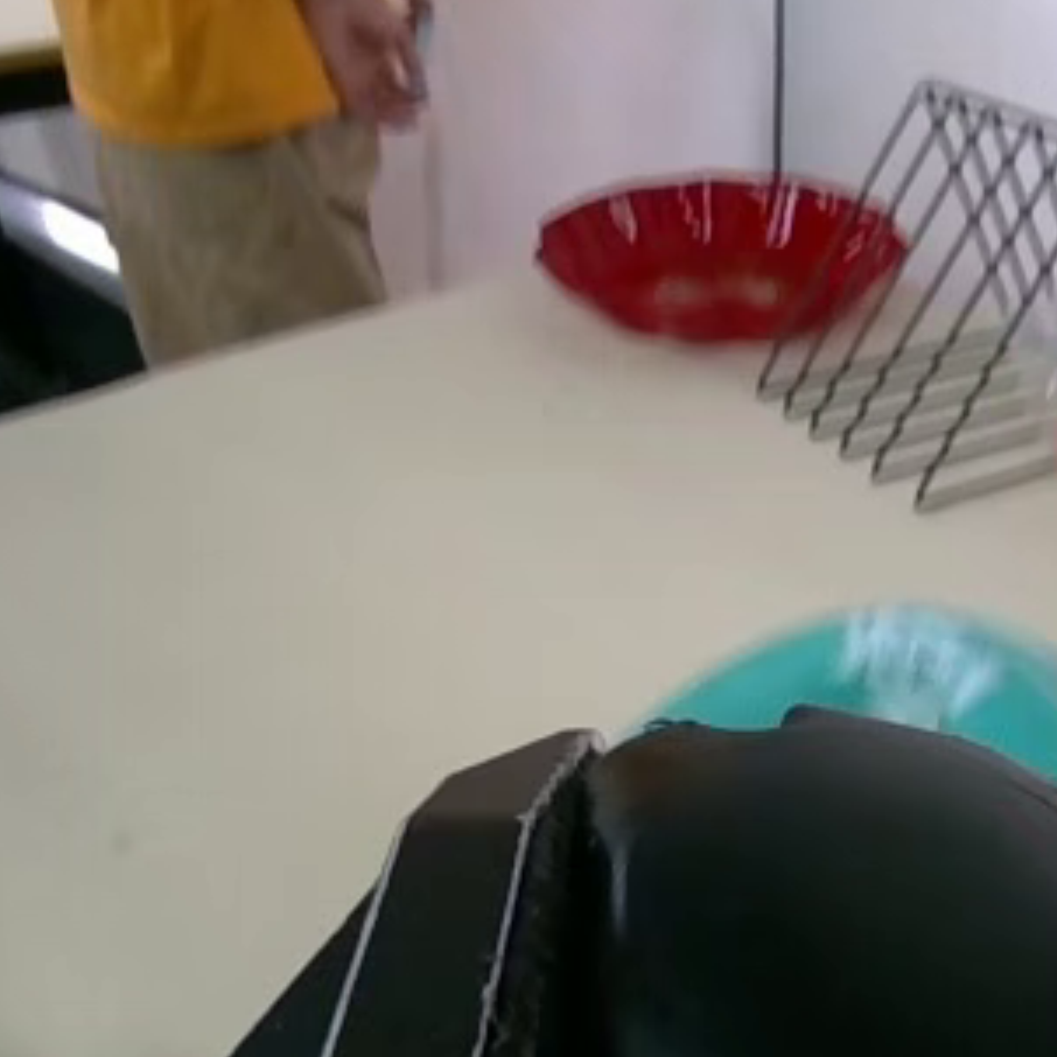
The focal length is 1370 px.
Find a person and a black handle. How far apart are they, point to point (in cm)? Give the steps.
Person: at (239, 71), depth: about 108.3 cm
Black handle: at (813, 1044), depth: about 7.0 cm
Gap in the image plane: about 63.4 cm
Depth gap = 108.3 - 7.0 = 101.3 cm
Straight-line distance = sqrt(gap in the image plane^2 + depth gap^2) = sqrt(63.4^2 + 101.3^2) = 119.5 cm
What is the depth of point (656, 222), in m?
0.945
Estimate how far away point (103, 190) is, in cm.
117.5
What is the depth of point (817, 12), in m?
1.005
